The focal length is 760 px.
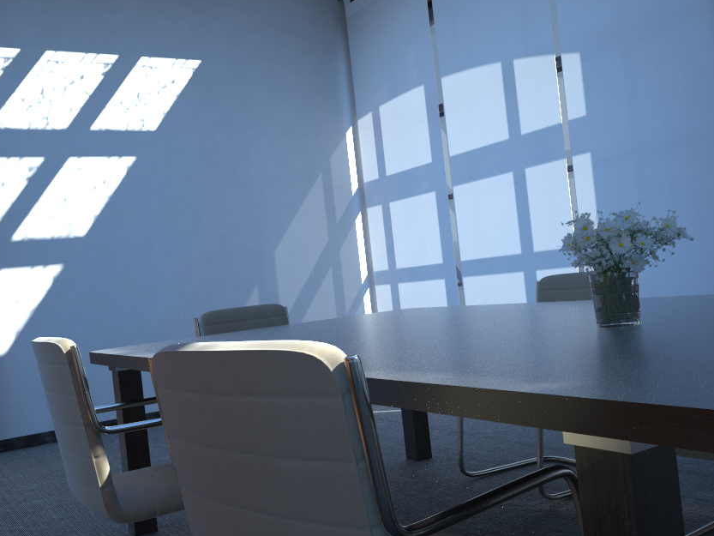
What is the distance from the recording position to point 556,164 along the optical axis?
5.42 meters

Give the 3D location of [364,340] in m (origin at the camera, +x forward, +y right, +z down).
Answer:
(2.34, 0.02, 0.23)

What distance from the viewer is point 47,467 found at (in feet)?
15.9

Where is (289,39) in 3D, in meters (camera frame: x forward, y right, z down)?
(7.20, -0.64, -2.16)

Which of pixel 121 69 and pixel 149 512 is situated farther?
pixel 121 69

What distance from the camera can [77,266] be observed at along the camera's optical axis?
236 inches

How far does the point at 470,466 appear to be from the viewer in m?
3.87

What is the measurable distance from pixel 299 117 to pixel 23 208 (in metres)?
2.66

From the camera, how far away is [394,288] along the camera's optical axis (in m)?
7.15

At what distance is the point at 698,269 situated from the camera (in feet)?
15.1

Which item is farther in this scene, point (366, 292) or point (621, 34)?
point (366, 292)

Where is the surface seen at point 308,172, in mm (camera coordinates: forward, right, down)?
(7214, -466, -903)

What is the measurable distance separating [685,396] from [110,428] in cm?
172

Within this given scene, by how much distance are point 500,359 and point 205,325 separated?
2.63 m

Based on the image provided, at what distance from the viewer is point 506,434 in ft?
14.8

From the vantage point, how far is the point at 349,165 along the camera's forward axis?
24.5ft

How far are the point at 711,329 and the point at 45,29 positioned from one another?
5.77 m

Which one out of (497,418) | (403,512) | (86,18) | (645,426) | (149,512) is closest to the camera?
(645,426)

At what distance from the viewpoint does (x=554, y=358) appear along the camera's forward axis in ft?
4.77

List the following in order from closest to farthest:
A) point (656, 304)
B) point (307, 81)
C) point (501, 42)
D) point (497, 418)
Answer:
point (497, 418) → point (656, 304) → point (501, 42) → point (307, 81)

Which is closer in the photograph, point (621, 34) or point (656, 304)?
point (656, 304)

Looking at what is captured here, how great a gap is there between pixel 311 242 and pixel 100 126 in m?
2.15

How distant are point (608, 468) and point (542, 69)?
15.7 ft
